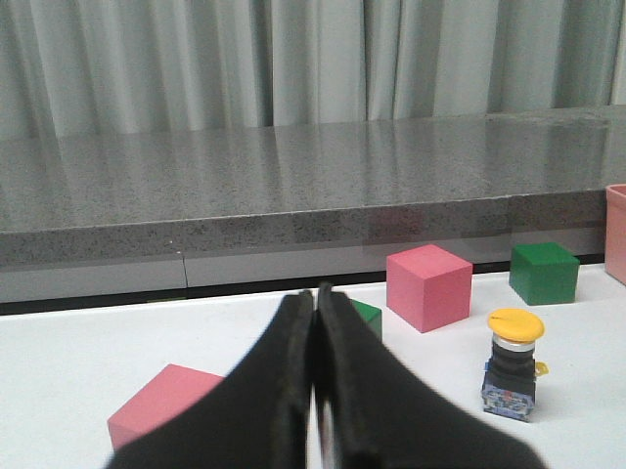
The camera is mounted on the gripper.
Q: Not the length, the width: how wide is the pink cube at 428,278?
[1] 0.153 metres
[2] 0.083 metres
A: 2
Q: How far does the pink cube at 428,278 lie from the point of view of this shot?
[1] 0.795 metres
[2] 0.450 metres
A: 2
